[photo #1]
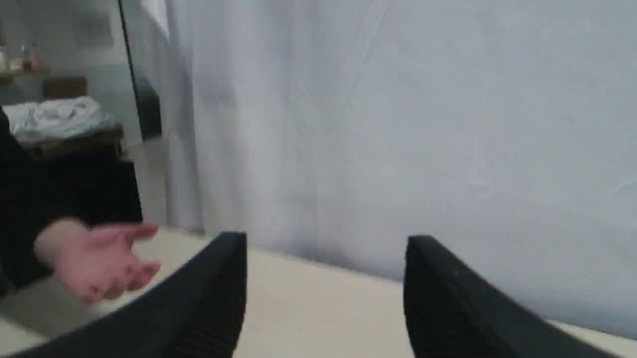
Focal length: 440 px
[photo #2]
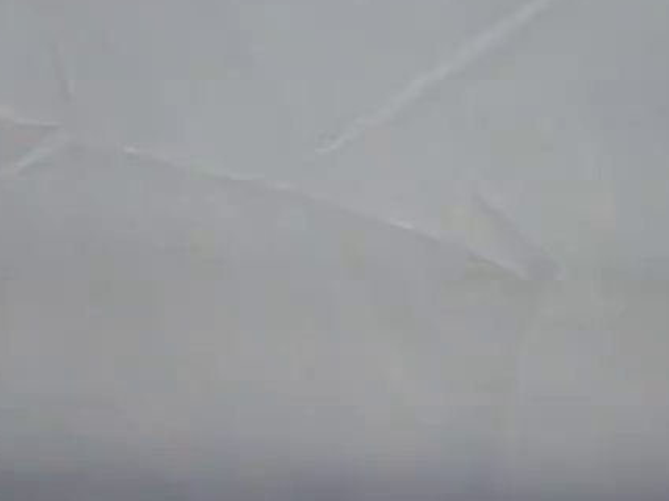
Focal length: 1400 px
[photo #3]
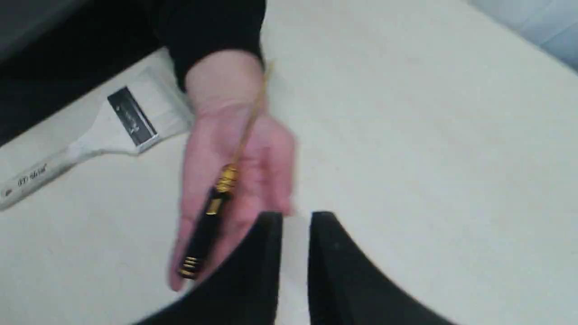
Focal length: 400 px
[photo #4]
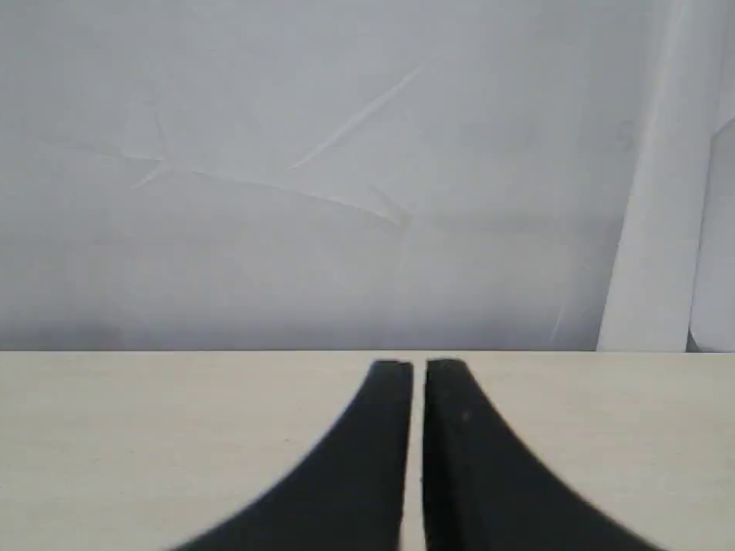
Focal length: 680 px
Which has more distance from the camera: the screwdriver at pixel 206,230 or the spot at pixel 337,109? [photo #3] spot at pixel 337,109
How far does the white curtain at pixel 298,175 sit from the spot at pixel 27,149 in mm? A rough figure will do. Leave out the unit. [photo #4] 259
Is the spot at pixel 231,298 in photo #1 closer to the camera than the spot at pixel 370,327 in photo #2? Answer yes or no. Yes.
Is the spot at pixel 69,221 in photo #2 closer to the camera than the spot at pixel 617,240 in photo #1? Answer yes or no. No.
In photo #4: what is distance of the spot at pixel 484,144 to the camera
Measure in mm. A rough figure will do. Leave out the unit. 651
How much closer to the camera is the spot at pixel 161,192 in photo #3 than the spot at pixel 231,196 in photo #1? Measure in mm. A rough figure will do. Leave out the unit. 505
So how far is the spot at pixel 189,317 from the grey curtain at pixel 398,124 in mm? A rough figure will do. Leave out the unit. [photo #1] 663
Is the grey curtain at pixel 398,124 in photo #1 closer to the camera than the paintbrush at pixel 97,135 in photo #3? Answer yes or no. No.
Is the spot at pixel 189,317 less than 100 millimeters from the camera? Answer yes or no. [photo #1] Yes.
